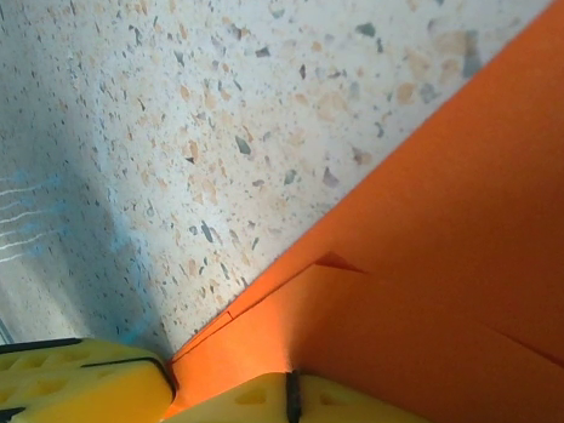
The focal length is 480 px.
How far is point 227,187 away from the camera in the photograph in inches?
3.69

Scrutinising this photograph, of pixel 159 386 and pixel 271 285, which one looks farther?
pixel 159 386

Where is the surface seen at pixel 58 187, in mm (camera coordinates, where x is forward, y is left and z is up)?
(185, 86, 9)

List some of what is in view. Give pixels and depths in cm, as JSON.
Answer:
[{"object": "creased paper", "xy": [495, 243], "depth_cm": 5.3}]

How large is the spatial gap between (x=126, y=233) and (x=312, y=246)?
83mm

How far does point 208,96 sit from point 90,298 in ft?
0.453

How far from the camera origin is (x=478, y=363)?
0.059 meters

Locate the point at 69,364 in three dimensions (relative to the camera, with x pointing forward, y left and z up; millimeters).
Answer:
(142, 64, -46)

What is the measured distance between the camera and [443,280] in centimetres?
5.9

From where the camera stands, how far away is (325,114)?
0.225 ft

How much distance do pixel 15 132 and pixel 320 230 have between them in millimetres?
191

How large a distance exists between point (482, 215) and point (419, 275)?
1.3 cm

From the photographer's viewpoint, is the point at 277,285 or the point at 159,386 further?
the point at 159,386

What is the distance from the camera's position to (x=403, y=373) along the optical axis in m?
0.070

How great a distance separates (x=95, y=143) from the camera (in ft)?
0.466

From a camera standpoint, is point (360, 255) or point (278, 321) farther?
point (278, 321)

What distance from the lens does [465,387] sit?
61 mm

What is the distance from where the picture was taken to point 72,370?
137 millimetres
